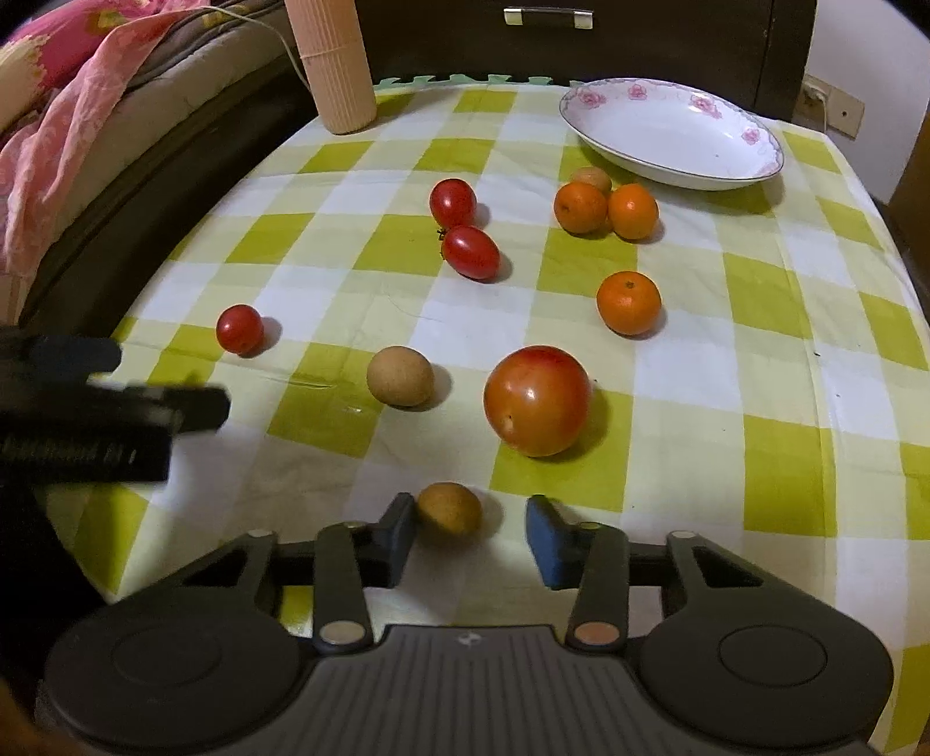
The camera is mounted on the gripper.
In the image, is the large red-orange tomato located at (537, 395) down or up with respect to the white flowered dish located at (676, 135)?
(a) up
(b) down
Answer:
b
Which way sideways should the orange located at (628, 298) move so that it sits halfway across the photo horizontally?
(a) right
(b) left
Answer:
b
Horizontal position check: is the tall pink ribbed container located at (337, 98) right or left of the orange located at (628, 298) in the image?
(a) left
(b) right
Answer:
a
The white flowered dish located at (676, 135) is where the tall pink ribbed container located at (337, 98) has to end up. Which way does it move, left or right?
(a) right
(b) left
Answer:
a
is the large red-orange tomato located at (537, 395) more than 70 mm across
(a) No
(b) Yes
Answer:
a
